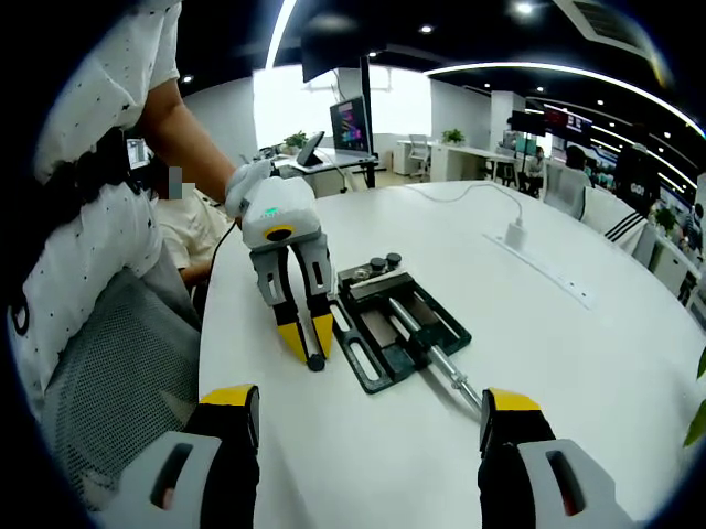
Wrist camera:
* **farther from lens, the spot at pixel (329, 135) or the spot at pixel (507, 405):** spot at pixel (329, 135)
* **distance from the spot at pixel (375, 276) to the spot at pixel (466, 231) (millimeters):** 315
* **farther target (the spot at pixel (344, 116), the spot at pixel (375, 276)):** spot at pixel (344, 116)
